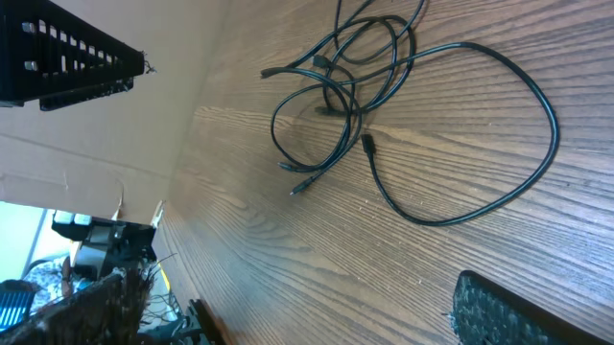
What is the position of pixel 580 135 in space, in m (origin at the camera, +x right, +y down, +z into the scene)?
(0.189, -0.024, 0.211)

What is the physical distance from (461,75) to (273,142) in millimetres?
305

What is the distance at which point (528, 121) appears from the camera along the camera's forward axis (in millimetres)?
238

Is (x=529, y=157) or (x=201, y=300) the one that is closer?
(x=529, y=157)

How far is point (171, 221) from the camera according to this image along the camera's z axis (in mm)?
821

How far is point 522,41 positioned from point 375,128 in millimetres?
153

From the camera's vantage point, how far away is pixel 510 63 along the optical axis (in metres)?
0.255

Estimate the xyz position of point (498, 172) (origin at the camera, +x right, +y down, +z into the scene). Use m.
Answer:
(0.153, 0.002, 0.245)

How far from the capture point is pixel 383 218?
31.7 cm

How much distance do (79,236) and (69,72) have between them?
1377 millimetres

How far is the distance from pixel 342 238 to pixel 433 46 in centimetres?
22.6

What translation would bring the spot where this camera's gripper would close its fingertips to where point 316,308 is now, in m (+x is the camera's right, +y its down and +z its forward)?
(0.013, 0.123, 0.261)

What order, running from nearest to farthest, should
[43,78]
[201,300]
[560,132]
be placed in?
[43,78], [560,132], [201,300]

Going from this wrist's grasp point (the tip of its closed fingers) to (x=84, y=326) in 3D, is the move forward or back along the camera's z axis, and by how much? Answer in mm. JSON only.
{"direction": "back", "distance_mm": 29}

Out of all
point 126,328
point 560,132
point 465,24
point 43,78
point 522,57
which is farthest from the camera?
point 465,24

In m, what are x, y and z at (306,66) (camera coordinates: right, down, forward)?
(0.003, -0.168, 0.501)

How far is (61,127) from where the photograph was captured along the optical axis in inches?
28.79

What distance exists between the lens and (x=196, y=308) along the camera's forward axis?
546mm

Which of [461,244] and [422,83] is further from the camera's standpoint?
[422,83]

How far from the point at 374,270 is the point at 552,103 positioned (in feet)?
0.671

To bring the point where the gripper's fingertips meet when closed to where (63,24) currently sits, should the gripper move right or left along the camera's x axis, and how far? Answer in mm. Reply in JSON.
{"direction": "left", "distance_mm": 143}

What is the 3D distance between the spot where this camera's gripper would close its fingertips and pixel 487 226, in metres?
0.205

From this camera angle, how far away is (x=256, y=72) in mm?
642

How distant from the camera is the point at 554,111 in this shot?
0.741 ft

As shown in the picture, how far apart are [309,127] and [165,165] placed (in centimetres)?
59.4

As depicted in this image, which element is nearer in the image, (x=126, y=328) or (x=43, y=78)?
(x=126, y=328)

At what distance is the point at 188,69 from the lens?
87.5cm
